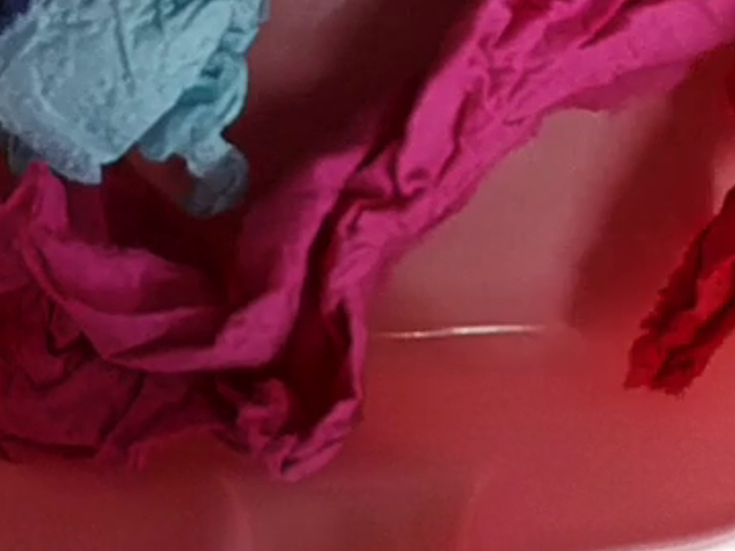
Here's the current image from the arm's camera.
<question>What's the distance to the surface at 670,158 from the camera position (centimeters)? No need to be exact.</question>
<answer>8 cm</answer>
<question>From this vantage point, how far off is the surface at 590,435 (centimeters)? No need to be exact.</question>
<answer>7 cm</answer>
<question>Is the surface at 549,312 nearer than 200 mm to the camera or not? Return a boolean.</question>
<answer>true</answer>
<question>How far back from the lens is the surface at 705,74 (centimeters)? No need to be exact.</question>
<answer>7 cm</answer>
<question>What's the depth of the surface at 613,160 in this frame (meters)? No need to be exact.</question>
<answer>0.08 m</answer>
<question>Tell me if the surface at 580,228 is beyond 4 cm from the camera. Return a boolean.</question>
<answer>true</answer>
